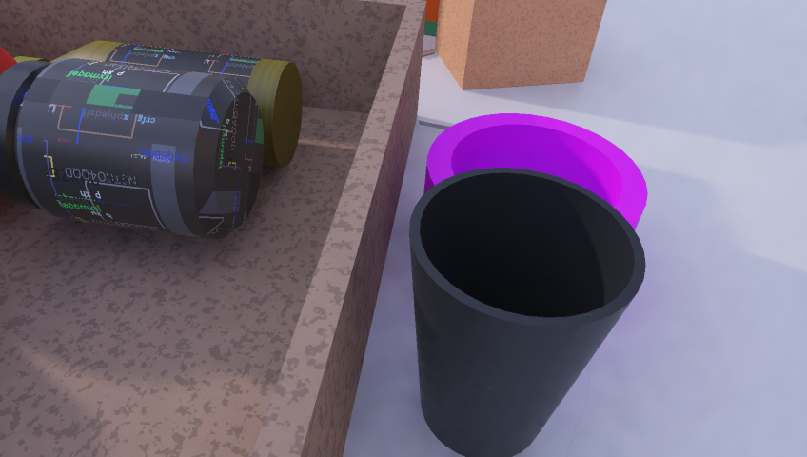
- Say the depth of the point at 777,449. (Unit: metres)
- 0.213 m.
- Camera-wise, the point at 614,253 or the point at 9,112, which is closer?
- The point at 614,253.
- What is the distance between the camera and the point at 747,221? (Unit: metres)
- 0.316 m.
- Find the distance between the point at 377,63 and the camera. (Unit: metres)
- 0.350 m.
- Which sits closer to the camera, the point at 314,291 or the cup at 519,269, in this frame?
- The point at 314,291.
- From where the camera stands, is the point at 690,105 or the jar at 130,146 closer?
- The jar at 130,146.
